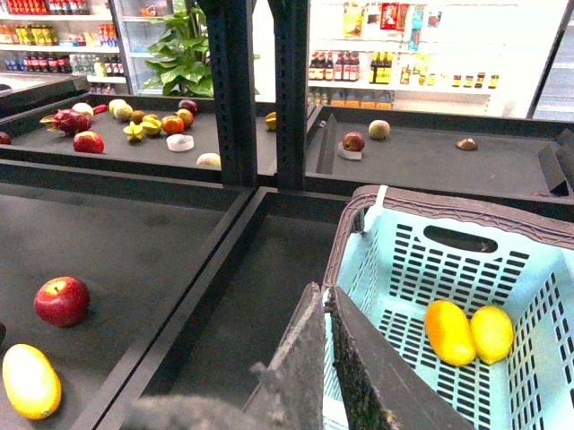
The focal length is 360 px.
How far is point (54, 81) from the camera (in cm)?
169.1
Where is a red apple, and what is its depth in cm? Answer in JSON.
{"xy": [61, 300], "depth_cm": 59.3}
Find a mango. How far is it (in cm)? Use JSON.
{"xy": [448, 331], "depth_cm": 53.7}
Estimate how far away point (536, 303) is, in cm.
50.8
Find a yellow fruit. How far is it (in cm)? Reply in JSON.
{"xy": [31, 381], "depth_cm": 48.7}
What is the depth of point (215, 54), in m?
0.772
